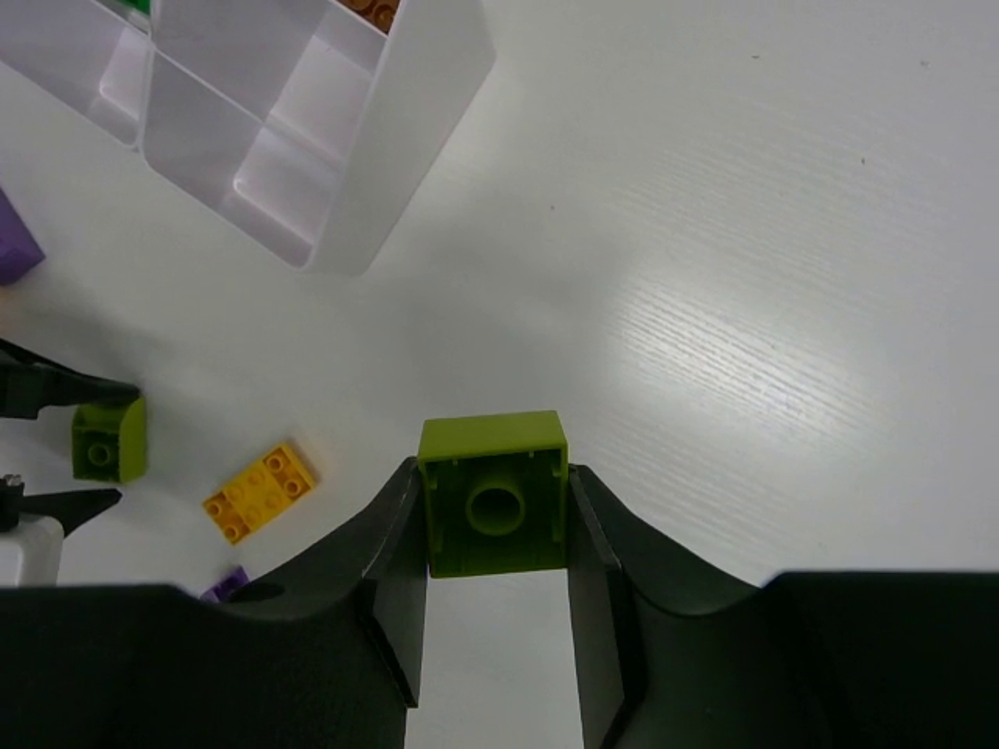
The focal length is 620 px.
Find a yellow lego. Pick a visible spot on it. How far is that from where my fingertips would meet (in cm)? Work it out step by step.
Where the fingertips would meet: at (499, 471), depth ~ 14.9 cm
Yellow lego: at (269, 487), depth ~ 34.4 cm
Ahead = object depth - fingertip depth = 34.4 - 14.9 = 19.5 cm
Right of the fingertips ~ -13.3 cm
Down from the fingertips ~ 3.8 cm
Distance = sqrt(ahead**2 + right**2 + down**2) = sqrt(19.5**2 + (-13.3)**2 + 3.8**2) = 23.9 cm
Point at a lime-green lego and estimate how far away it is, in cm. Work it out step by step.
Position in the image: (494, 472)
Edge pixels: (490, 417), (502, 571)
Apparent span = sqrt((502 - 490)**2 + (571 - 417)**2) = 154 px
Real span ~ 3.5 cm
Distance = focal length * real span / apparent span = 620 * 3.5 / 154 = 14.1 cm
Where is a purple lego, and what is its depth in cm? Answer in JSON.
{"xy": [22, 253], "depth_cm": 34.9}
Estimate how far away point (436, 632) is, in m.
0.36
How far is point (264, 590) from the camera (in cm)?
7.2
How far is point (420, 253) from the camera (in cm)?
33.3
